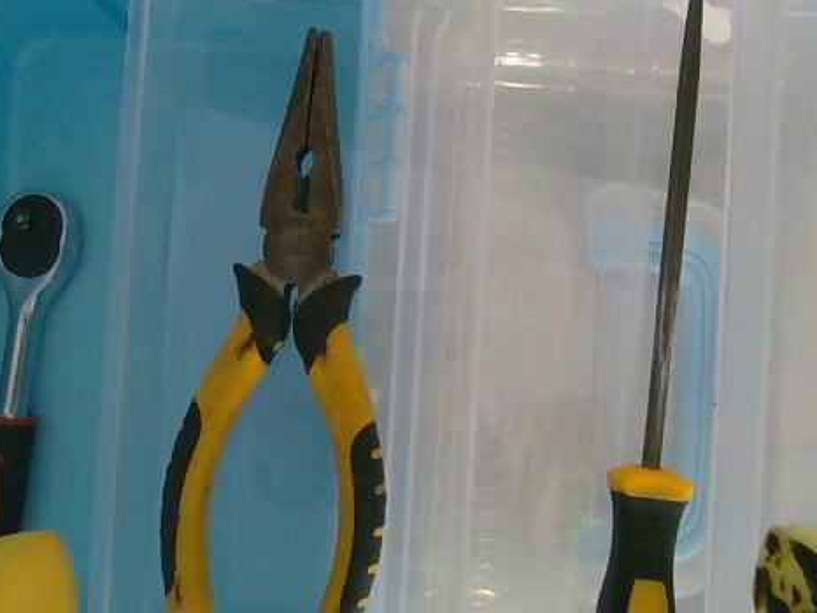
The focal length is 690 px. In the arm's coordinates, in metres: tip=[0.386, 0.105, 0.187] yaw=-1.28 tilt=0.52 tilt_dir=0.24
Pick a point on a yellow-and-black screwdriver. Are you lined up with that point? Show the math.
Yellow-and-black screwdriver: pixel (660, 482)
Where the gripper would land: (398, 427)
Gap right in the picture ~ 0.056 m
Gap up in the picture ~ 0.000 m
Picture right, in the arm's axes = (cos(yaw), sin(yaw)) = (cos(-1.28), sin(-1.28)) = (0.287, -0.958)
Picture up, in the arm's axes = (-sin(yaw), cos(yaw)) = (0.958, 0.287)
Move = gap right * picture right + gap up * picture up = 0.056 * (0.287, -0.958) + 0.000 * (0.958, 0.287) = (0.016, -0.054) m
Goal = tip + move = (0.386, 0.105) + (0.016, -0.054) = (0.402, 0.051) m
Length of the move = sqrt(0.016**2 + (-0.054)**2) = 0.056 m
Lined up (within 0.02 m)? 0.056 >= 0.02, so no
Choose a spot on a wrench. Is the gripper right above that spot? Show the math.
Wrench: pixel (13, 359)
Where the gripper would land: (398, 427)
Gap right in the picture ~ -0.145 m
Gap up in the picture ~ 0.028 m
Picture right, in the arm's axes = (cos(yaw), sin(yaw)) = (cos(-1.28), sin(-1.28)) = (0.287, -0.958)
Picture up, in the arm's axes = (-sin(yaw), cos(yaw)) = (0.958, 0.287)
Move = gap right * picture right + gap up * picture up = -0.145 * (0.287, -0.958) + 0.028 * (0.958, 0.287) = (-0.015, 0.147) m
Goal = tip + move = (0.386, 0.105) + (-0.015, 0.147) = (0.371, 0.252) m
Length of the move = sqrt((-0.015)**2 + 0.147**2) = 0.148 m
Lined up (within 0.02 m)? 0.148 >= 0.02, so no
